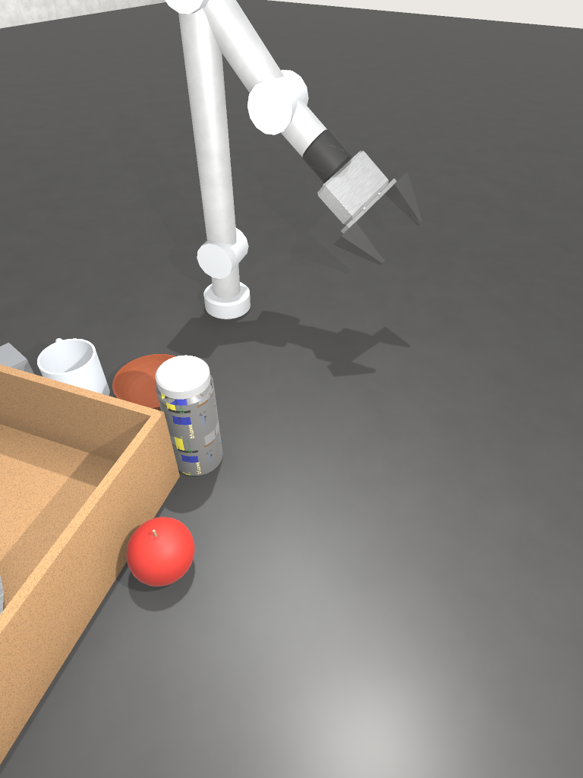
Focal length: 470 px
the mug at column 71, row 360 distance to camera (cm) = 68.7
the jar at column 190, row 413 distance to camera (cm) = 51.4
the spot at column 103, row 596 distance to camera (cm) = 48.9
